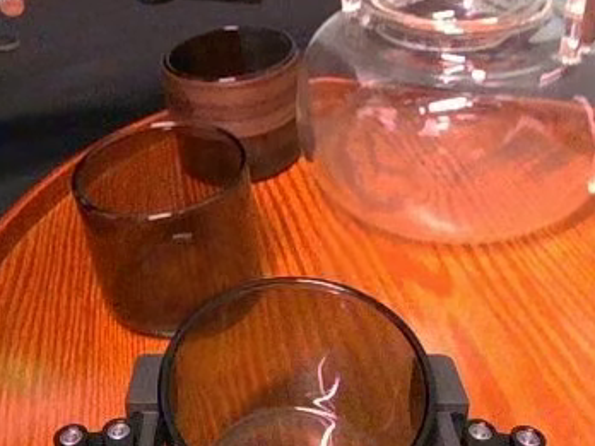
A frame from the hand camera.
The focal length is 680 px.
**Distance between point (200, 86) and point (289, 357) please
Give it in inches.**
About 6.5 in.

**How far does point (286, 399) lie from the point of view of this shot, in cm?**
Approximately 20.3 cm.

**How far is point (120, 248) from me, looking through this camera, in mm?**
Its depth is about 242 mm.

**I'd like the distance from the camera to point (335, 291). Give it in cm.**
Looks like 18.8 cm.

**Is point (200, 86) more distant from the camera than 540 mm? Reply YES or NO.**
NO

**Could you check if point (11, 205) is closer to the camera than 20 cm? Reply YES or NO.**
NO

